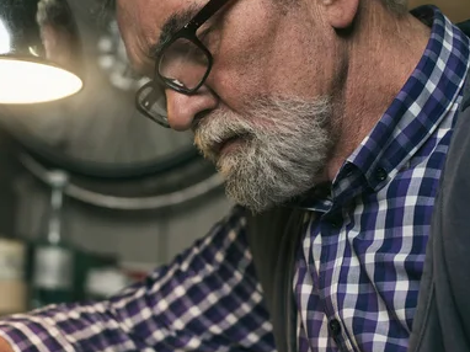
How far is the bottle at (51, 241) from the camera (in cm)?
183.7
